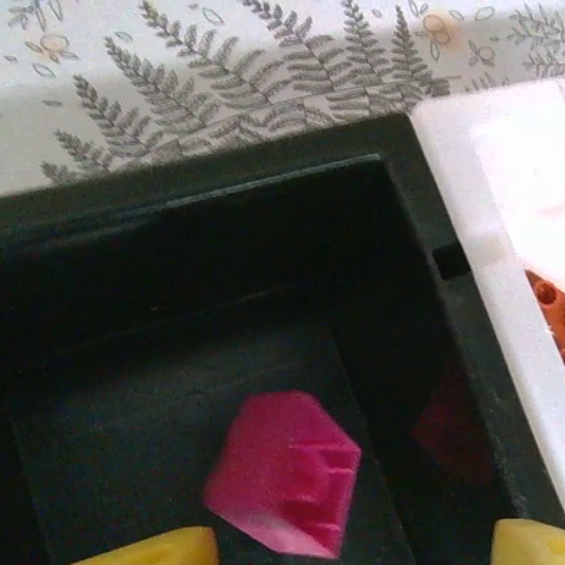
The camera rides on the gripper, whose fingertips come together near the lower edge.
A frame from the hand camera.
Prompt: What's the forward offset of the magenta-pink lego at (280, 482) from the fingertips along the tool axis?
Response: 4.1 centimetres.

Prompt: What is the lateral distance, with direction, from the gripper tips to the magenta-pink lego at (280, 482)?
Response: 1.8 centimetres left.

